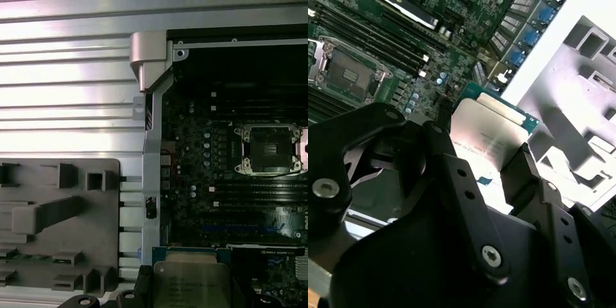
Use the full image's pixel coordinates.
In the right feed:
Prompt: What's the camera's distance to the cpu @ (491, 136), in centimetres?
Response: 15.2 cm from the camera.

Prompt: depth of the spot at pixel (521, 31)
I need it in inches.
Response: Somewhere near 8.9 in.

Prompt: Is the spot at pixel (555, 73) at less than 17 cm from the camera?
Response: No.

